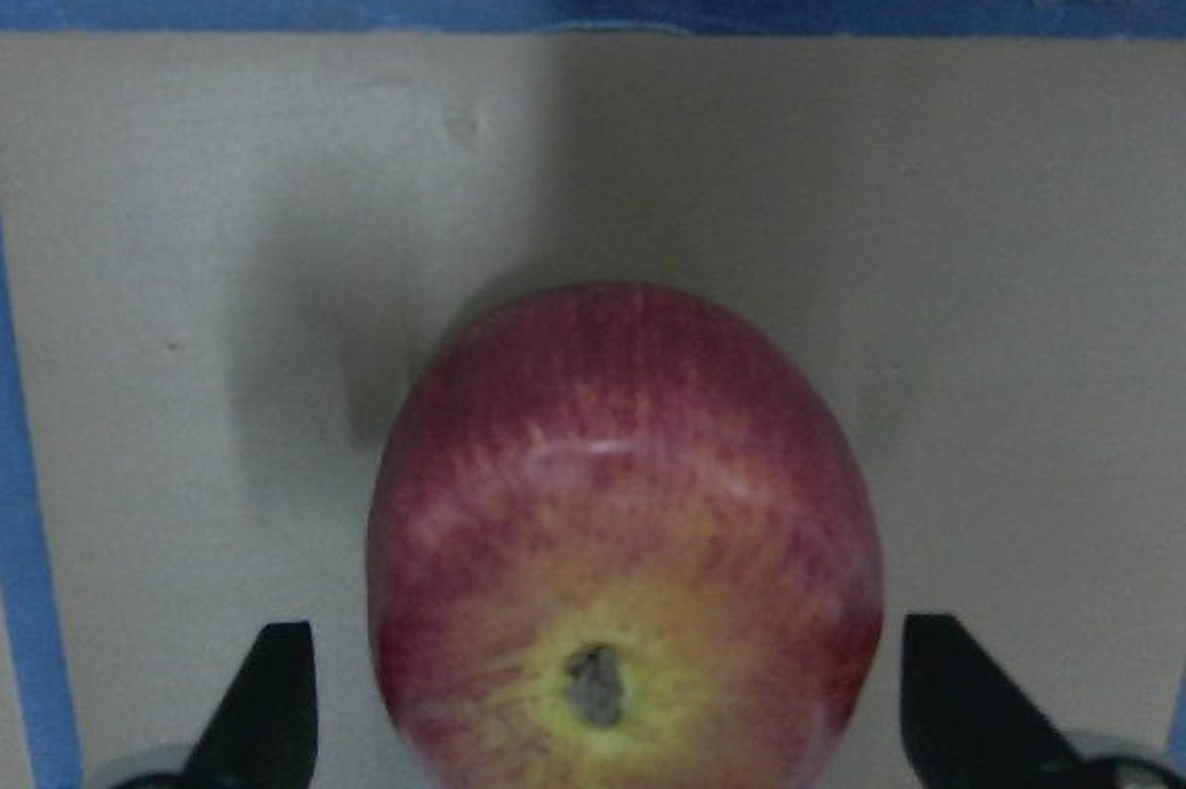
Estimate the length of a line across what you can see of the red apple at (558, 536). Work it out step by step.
Physical size ~ 6.8 cm
Endpoints: (368, 536), (875, 536)
Size in pixels = 875 - 368 = 507 px
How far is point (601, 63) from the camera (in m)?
0.155
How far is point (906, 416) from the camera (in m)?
0.178
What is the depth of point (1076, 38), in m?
0.158
